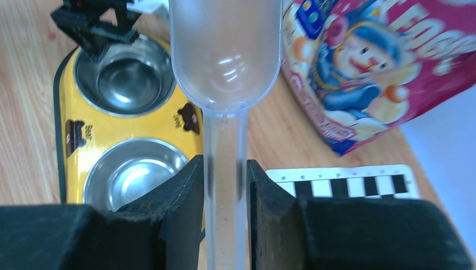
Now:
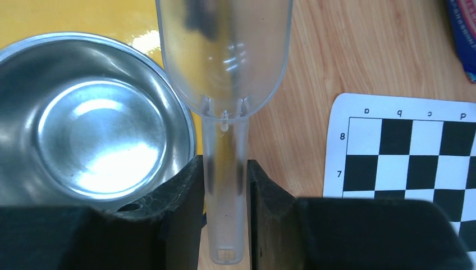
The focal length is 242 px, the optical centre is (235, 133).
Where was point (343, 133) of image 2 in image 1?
hidden
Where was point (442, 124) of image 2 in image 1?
[328, 181]
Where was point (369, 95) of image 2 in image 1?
[283, 169]
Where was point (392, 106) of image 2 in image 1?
[298, 174]
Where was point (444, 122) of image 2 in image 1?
[329, 179]
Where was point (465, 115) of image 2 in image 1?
[339, 174]
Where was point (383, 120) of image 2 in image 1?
[294, 182]
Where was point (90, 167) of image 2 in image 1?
hidden
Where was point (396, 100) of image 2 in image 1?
[299, 170]
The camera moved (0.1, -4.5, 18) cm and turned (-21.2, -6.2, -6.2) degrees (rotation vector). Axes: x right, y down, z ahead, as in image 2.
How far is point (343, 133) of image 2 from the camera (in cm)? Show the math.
Same point in image 1: hidden, so can't triangulate
Depth by eye ≈ 23.2 cm
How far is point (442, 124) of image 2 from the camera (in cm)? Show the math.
Same point in image 1: (328, 181)
Lens distortion: small
Without the rotation = (328, 181) rotated by (21.2, 6.2, 6.2) degrees = (357, 102)
Disparity in x = 357 - 442 = -85 px
Pixels from centre = 357 - 235 = 122 px
Depth = (focal length * move right - pixels from centre * move ahead) / disparity = (242 * 0.1 - 122 * 18) / (-85) = (24.2 - 2196) / (-85) = -2171.8 / (-85) = 25.6 cm
